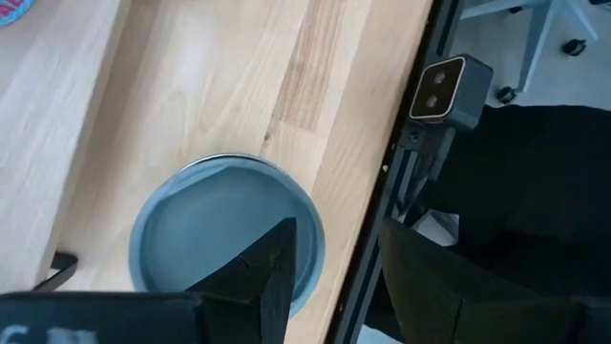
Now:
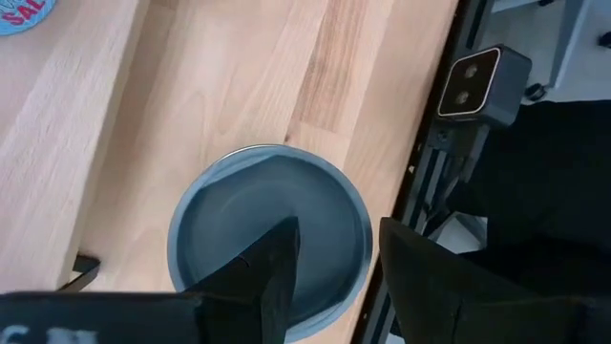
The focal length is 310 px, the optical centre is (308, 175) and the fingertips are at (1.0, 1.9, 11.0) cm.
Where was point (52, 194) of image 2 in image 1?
[29, 192]
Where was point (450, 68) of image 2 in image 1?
[421, 73]
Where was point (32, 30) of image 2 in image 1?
[10, 26]
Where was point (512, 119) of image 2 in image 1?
[475, 123]
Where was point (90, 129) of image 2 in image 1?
[70, 125]
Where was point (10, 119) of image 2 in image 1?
out of view
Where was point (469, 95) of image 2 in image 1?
[437, 99]
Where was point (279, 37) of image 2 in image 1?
[259, 39]
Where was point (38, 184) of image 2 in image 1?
[15, 182]
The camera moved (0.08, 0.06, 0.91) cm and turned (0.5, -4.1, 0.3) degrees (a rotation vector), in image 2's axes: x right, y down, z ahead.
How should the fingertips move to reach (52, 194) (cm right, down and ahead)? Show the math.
Match in image 1: (29, 192)
Lens distortion: small
Without the rotation = (29, 192) rotated by (-0.5, 4.1, -0.3) degrees = (67, 195)
Shift in x = 67 - 52 = 15 px
Pixels from centre = 67 - 308 = -241 px
Depth = (focal length * move right - pixels from centre * move ahead) / shift = (310 * 0.08 - (-241) * 0.91) / 15 = (24.8 - (-219.31)) / 15 = 244.11 / 15 = 16.3 cm
Right of the camera ≈ -13.7 cm
Down from the camera ≈ 1.0 cm
Offset = (right, down, depth) - fingertips = (-13.7, 1.0, 16.3) - (1.0, 1.9, 11.0) = (-14.7, -0.9, 5.3) cm
Would the fingertips close on that exact spot? no
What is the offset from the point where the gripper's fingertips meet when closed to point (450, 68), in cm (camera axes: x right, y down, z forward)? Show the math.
Match in image 1: (421, 73)
Lens distortion: small
Without the rotation = (421, 73) rotated by (-0.5, 4.1, -0.3) degrees = (446, 72)
Shift in x = 446 - 450 = -4 px, too small to triangulate
Depth ≈ 23.1 cm
Right of the camera = (x - centre x) * depth / focal length = (450 - 308) * 23.1 / 310 = 10.6 cm
Down from the camera = (y - centre y) * depth / focal length = (68 - 175) * 23.1 / 310 = -8.0 cm
Offset = (right, down, depth) - fingertips = (10.6, -8.0, 23.1) - (1.0, 1.9, 11.0) = (9.6, -9.9, 12.1) cm
Would the fingertips close on that exact spot? no
